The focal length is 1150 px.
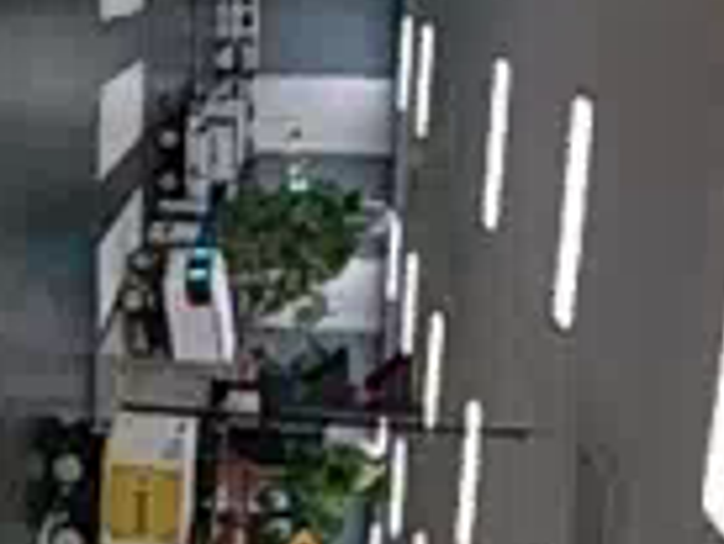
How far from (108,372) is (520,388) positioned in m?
2.787

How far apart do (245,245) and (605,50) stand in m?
3.982

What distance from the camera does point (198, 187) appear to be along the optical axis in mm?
9698

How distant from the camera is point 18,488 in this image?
15.906ft

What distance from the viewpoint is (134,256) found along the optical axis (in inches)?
323.72

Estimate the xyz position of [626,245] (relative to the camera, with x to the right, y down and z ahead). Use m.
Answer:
(1.218, -0.134, 5.831)

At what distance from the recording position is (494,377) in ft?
29.338

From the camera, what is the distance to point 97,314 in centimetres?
682.9

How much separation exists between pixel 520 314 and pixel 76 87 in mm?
3577

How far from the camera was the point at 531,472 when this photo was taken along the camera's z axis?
24.772 feet

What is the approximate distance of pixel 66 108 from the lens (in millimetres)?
5567

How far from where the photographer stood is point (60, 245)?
561.5cm

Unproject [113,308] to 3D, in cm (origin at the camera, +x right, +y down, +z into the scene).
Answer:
(-166.1, 24.8, 748.2)

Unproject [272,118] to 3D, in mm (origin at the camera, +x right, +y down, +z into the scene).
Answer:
(-1194, -1967, 14687)

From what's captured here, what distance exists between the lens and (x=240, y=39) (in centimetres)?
1438.3
